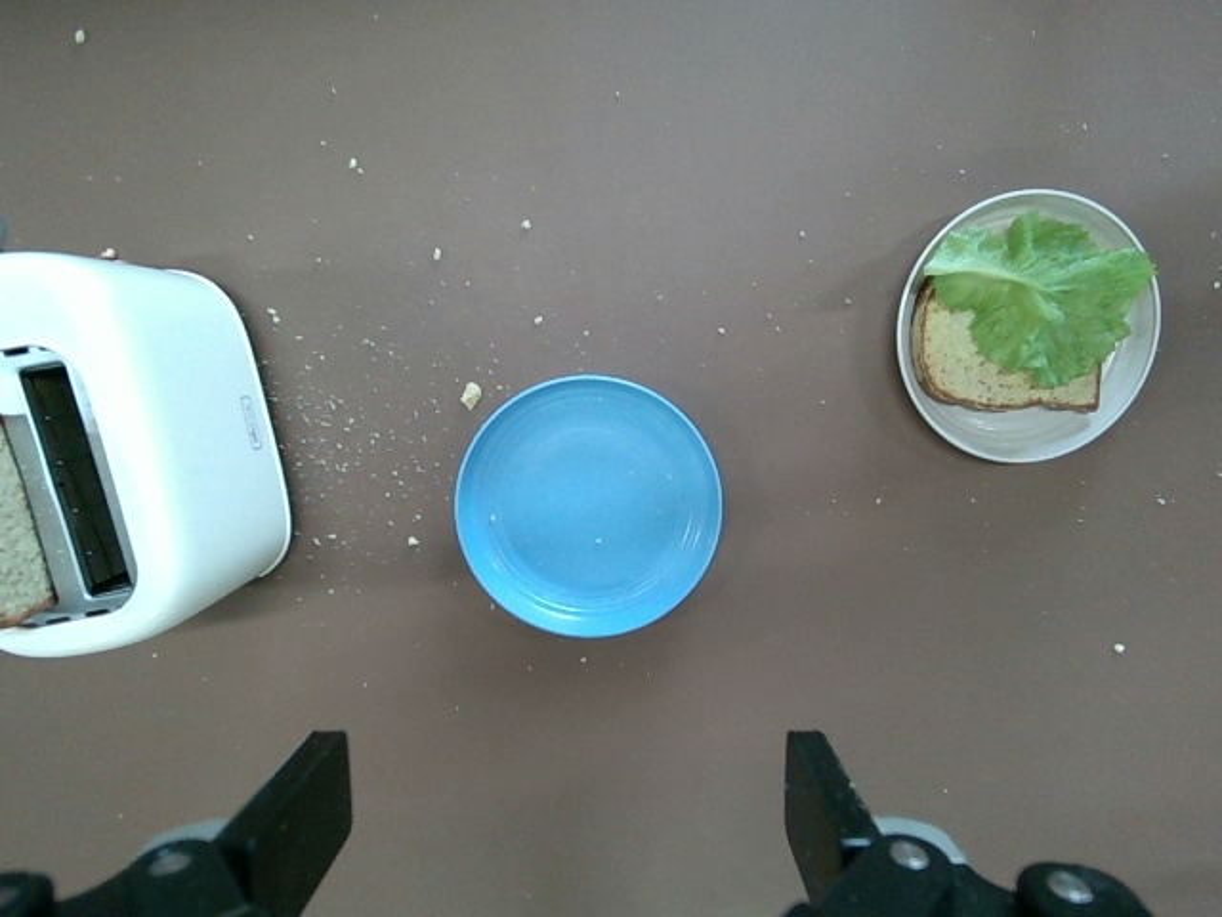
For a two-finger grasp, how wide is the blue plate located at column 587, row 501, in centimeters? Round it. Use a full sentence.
From the image, the width of the blue plate located at column 587, row 501 is estimated at 20 cm.

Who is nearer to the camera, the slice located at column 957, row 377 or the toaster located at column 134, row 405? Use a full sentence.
Between the slice located at column 957, row 377 and the toaster located at column 134, row 405, the one more in the foreground is the toaster.

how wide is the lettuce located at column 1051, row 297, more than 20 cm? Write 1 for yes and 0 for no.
0

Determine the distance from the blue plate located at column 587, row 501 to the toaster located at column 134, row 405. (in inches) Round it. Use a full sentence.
Between the blue plate located at column 587, row 501 and the toaster located at column 134, row 405, the distance is 12 in.

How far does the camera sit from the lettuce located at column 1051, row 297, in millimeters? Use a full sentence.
Measured from the camera, the lettuce located at column 1051, row 297 is 521 mm away.

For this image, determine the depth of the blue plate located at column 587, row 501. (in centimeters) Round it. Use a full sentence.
The z-distance from the camera to the blue plate located at column 587, row 501 is 57 cm.

